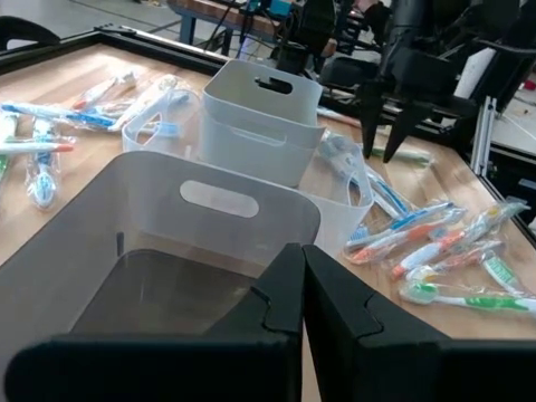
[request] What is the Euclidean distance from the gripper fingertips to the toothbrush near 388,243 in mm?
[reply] 298 mm
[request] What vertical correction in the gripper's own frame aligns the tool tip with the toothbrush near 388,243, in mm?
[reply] down: 115 mm
